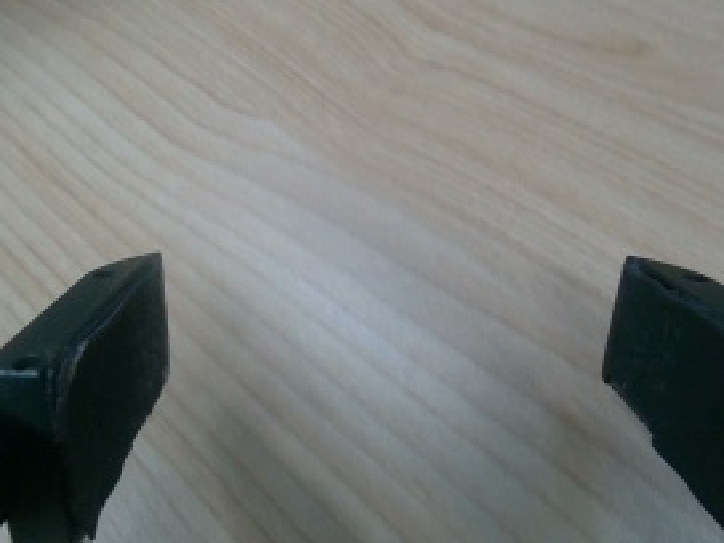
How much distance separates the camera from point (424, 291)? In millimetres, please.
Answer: 128
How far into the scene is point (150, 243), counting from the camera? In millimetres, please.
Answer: 135
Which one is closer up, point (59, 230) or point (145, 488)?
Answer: point (145, 488)
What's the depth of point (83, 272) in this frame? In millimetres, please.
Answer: 131
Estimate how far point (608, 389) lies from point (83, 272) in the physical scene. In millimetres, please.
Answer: 116
